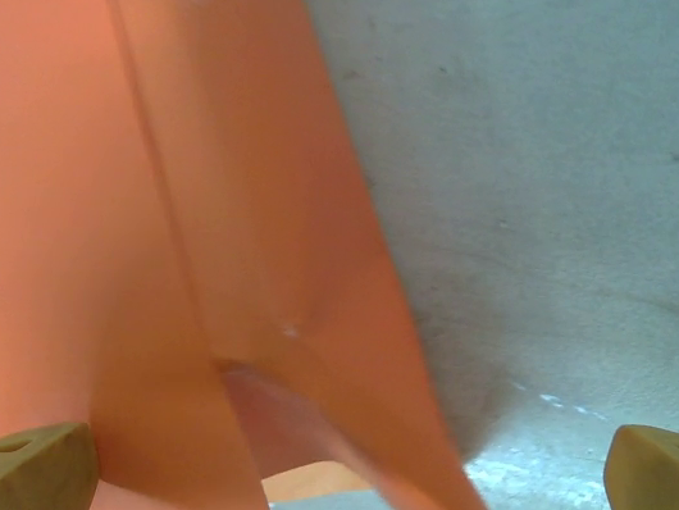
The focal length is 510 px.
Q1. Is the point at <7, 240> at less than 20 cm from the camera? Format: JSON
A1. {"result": true}

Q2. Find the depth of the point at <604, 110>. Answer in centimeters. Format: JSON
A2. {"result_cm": 12.1}

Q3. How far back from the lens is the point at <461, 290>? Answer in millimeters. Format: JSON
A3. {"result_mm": 139}

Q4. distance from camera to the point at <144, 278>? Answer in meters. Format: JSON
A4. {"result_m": 0.094}

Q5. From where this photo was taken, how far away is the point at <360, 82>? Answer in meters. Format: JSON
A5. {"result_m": 0.144}

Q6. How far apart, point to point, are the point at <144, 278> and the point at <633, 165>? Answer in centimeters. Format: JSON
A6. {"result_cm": 11.3}

